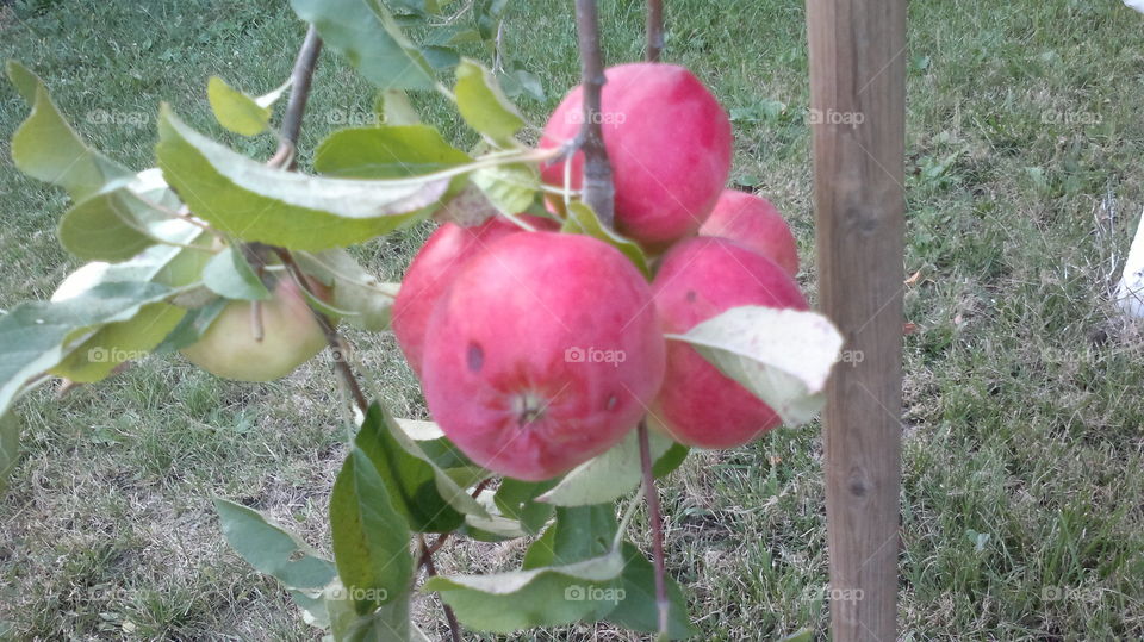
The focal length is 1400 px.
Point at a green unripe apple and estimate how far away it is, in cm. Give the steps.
Position in the image: (274, 343)
Edges: (194, 363), (327, 297)
Size in pixels = sqrt((327 - 194)^2 + (363 - 297)^2) = 148 px
Real size: about 5.3 cm
Distance = focal length * real size / size in pixels = 1400 * 5.3 / 148 = 50.1 cm
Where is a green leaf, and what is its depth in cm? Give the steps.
Position in the image: (284, 194)
Edges: (160, 163), (427, 213)
Size in pixels = sqrt((427 - 160)^2 + (213 - 163)^2) = 272 px
Real size: about 7.6 cm
Distance = focal length * real size / size in pixels = 1400 * 7.6 / 272 = 39.1 cm
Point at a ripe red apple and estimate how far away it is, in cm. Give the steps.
Position in the image: (542, 354)
Edges: (468, 454), (616, 251)
Size in pixels = sqrt((616 - 468)^2 + (454 - 251)^2) = 251 px
Real size: about 7.2 cm
Distance = focal length * real size / size in pixels = 1400 * 7.2 / 251 = 40.2 cm
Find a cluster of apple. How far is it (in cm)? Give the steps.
Position in the image: (590, 306)
Edges: (458, 446), (729, 124)
Size in pixels = sqrt((729 - 458)^2 + (446 - 124)^2) = 421 px
Real size: about 12.8 cm
Distance = focal length * real size / size in pixels = 1400 * 12.8 / 421 = 42.6 cm
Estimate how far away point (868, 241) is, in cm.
55.1
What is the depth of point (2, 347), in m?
0.42
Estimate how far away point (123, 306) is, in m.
0.43
